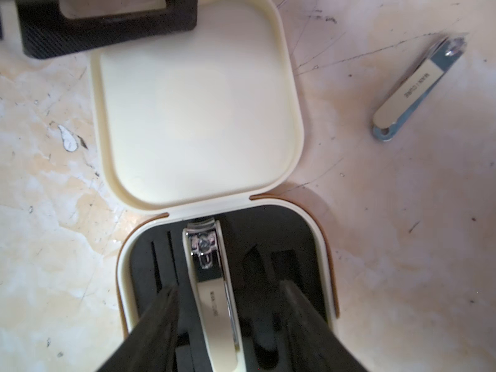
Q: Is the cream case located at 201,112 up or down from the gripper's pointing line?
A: up
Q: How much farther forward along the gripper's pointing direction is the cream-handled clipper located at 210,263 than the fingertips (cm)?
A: 2.0 cm
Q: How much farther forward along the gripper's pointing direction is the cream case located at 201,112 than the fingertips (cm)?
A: 6.1 cm
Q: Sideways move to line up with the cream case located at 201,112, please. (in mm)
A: left: 14 mm
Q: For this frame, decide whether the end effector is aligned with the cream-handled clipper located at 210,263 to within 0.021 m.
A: yes
